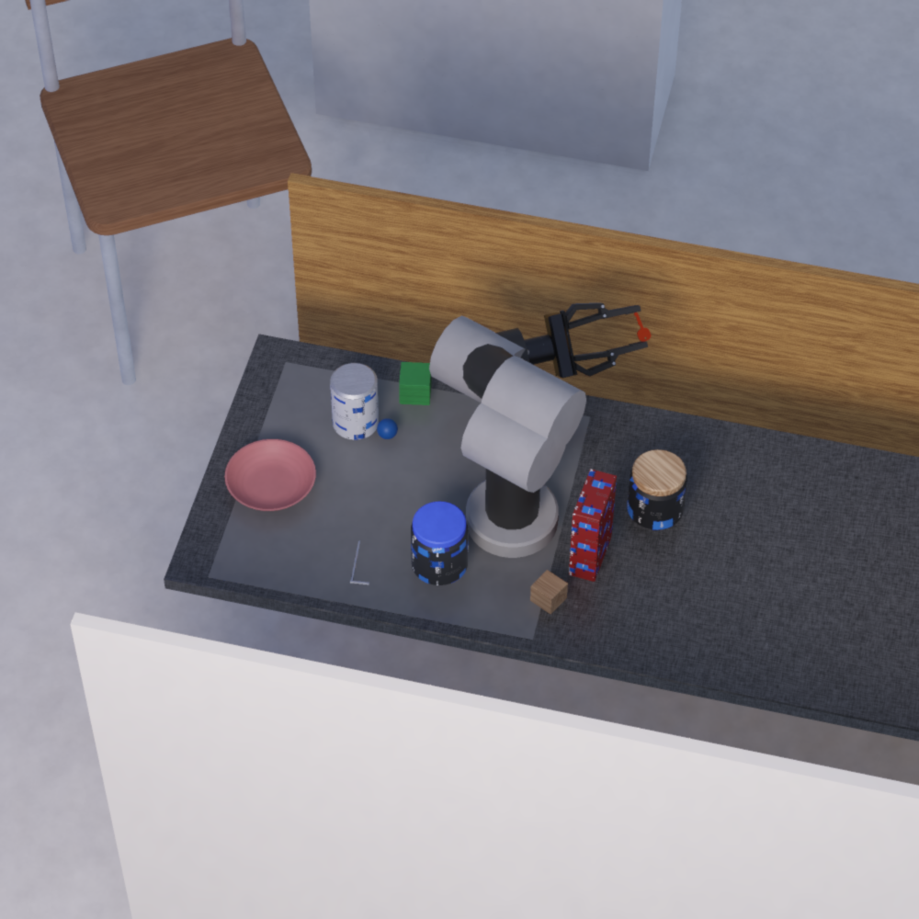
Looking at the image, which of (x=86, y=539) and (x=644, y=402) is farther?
(x=86, y=539)

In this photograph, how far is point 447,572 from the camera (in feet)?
12.414

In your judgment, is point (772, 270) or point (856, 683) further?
point (772, 270)

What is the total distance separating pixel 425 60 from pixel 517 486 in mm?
1761

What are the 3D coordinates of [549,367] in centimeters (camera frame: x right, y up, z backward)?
(15.7, 16.2, -438.5)

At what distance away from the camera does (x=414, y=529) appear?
12.291 ft

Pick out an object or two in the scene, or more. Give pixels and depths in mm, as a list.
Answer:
- box (592, 525): 3713 mm
- ball (387, 428): 3967 mm

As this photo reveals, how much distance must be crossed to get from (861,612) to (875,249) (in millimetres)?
1611

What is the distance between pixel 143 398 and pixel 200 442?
164mm

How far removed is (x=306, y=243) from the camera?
14.056 feet

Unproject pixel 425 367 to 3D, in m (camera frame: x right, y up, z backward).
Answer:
(-0.055, 0.148, -4.022)

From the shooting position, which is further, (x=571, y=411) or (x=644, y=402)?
(x=644, y=402)

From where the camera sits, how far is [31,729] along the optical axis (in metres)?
4.496

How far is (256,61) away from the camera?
16.109 ft

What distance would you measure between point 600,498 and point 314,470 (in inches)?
18.87

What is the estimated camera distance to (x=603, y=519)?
3734mm

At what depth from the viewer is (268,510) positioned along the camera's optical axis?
386.9cm

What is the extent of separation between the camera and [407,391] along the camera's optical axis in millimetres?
4011
